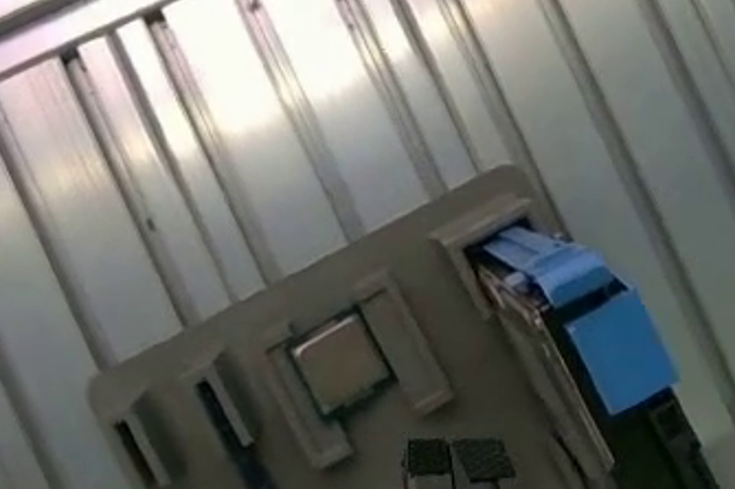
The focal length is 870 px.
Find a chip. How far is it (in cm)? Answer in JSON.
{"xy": [343, 365], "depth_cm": 35.8}
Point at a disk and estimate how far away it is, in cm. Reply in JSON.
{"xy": [593, 332], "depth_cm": 22.0}
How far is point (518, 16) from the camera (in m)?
0.384
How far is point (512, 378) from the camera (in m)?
0.368
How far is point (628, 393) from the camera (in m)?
0.219
